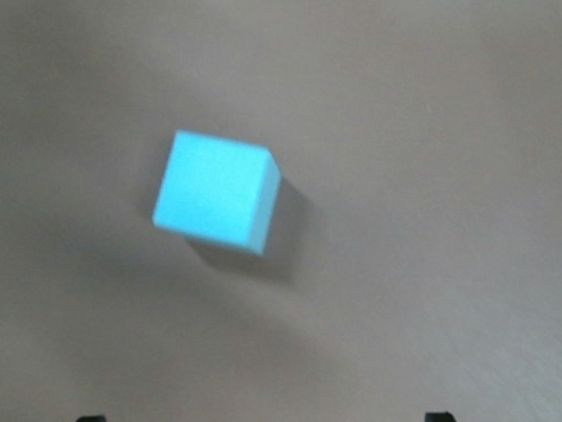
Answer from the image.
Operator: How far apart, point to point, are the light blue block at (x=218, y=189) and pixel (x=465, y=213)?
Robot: 168 millimetres
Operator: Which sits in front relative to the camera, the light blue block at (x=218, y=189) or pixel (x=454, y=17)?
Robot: The light blue block at (x=218, y=189)
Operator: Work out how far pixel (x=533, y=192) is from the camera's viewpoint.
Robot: 357 millimetres
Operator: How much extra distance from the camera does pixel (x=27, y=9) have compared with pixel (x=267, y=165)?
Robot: 113 millimetres
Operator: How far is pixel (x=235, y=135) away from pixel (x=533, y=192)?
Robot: 212 millimetres
